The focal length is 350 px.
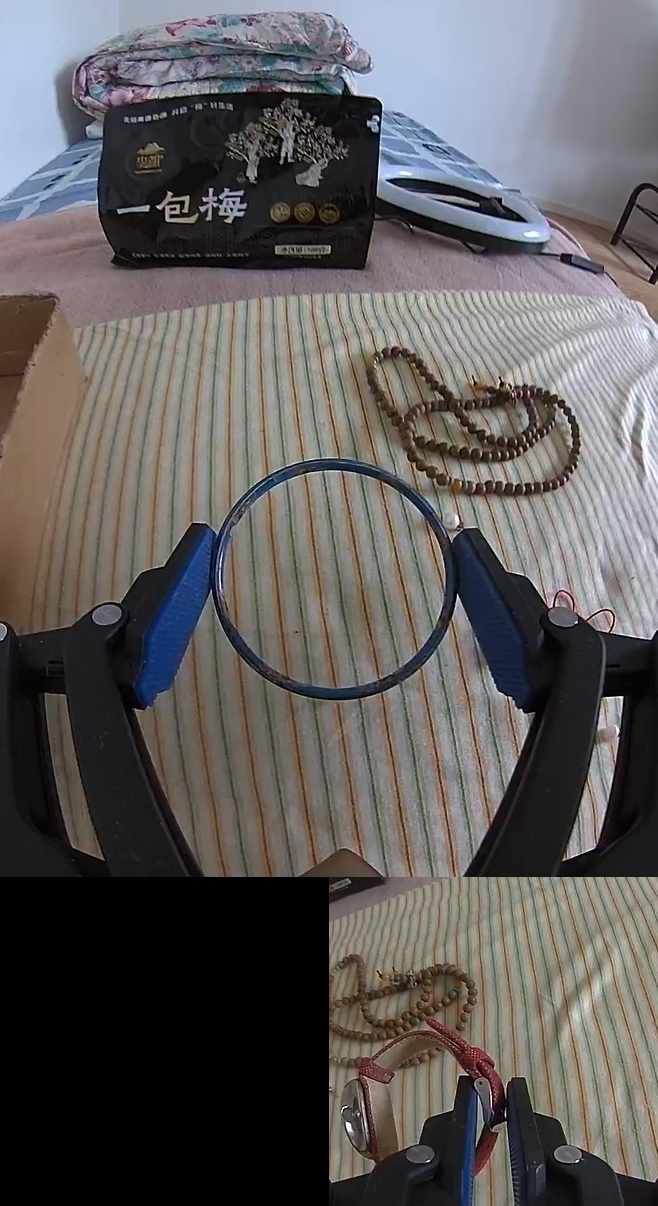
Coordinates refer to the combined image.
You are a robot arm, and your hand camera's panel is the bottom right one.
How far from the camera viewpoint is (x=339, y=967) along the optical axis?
29.2 centimetres

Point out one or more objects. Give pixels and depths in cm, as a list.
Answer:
- wristwatch (367, 1114): 12.4 cm

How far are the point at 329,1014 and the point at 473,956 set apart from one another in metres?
0.125

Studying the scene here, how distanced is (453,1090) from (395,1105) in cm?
4.0

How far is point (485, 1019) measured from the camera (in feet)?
0.764

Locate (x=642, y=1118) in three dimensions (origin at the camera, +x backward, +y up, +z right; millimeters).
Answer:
(-180, -44, 81)

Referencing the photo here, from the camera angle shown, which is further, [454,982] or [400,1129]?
[454,982]

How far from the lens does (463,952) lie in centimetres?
26.2

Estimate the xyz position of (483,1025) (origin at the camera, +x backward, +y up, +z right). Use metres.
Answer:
(-0.230, 0.011, -0.006)

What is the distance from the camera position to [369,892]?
0.355 m

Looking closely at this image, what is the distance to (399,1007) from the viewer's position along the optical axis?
0.254 meters

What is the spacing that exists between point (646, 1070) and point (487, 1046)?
0.322ft

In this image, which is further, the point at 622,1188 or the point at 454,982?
the point at 454,982

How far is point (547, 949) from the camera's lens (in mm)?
245

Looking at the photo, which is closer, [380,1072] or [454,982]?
[380,1072]

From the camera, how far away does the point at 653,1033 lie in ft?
0.653

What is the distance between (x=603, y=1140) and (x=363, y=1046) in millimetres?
175

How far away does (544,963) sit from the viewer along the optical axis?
0.241 m
